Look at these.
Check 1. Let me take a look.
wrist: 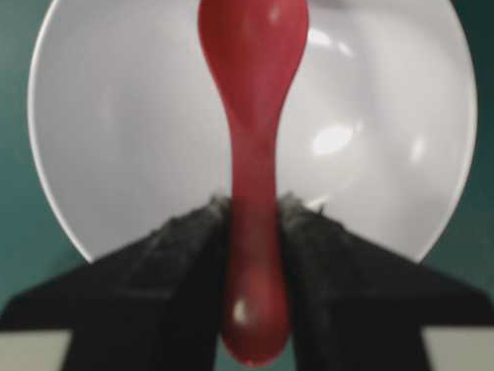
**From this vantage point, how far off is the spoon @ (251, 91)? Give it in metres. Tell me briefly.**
0.168m.

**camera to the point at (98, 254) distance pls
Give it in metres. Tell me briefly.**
Depth: 0.232m.

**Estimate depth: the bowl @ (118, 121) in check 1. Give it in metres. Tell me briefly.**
Approximately 0.257m.

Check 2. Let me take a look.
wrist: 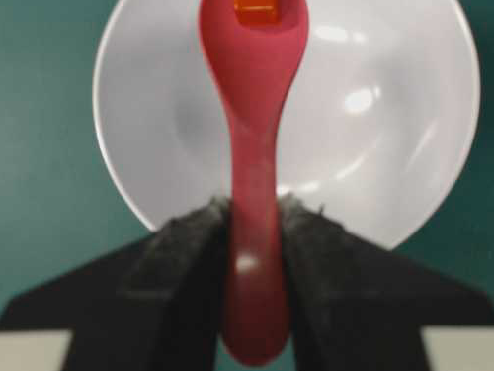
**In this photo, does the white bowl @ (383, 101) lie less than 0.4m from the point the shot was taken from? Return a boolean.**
true

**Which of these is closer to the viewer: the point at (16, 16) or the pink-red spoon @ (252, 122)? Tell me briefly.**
The pink-red spoon @ (252, 122) is the nearer one.

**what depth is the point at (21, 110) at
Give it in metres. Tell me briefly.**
I'd estimate 0.334m.

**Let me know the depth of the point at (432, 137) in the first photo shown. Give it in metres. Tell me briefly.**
0.224m.

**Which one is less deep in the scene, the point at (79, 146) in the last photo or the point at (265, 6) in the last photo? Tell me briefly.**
The point at (265, 6) in the last photo is closer.

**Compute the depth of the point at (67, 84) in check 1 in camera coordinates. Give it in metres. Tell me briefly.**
Roughly 0.234m from the viewpoint.

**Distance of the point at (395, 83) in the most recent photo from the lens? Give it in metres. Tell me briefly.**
0.289m.

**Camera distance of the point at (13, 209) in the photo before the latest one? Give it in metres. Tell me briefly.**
0.306m from the camera.

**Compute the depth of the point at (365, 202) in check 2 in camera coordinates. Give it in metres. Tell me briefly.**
It's about 0.280m away.

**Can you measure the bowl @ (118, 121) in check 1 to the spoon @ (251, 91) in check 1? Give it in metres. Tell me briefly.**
~0.103m

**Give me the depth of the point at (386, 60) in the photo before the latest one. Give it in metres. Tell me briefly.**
The point at (386, 60) in the photo before the latest one sits about 0.243m away.

